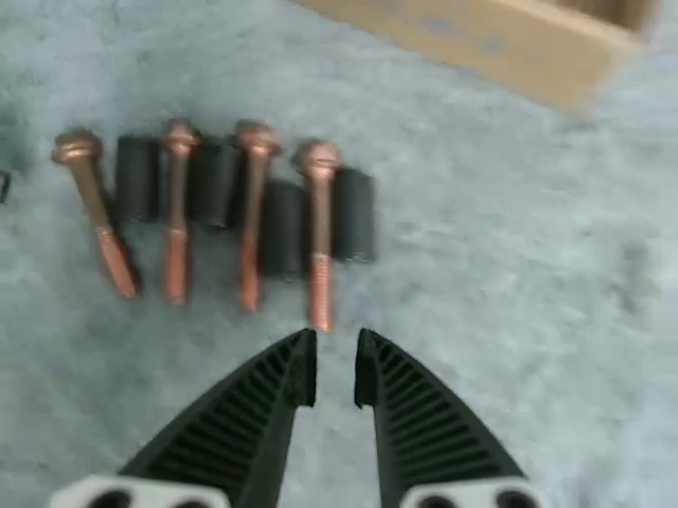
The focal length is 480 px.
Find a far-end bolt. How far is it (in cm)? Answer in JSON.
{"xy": [182, 138], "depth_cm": 19.8}
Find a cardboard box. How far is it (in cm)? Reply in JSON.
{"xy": [552, 50], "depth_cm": 17.1}
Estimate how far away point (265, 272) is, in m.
0.191
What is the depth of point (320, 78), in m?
0.213
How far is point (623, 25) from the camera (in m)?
0.179
